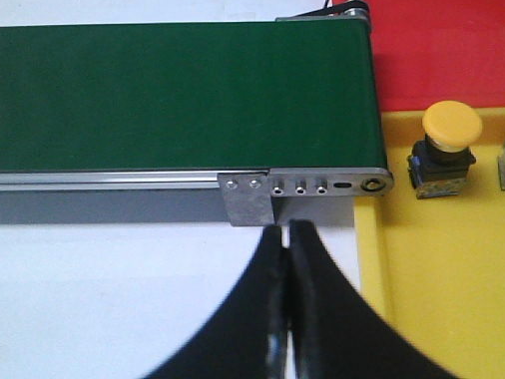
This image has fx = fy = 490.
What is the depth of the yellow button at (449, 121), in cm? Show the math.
True size ≈ 3.6 cm
Opposite edges: (435, 103), (469, 144)
Size in pixels = √((469 − 435)² + (144 − 103)²) = 53 px
Depth = focal length × true size ÷ size in pixels = 490 × 3.6 ÷ 53 = 33.3 cm
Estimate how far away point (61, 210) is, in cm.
38.5
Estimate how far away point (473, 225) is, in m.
0.359
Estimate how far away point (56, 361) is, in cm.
31.6
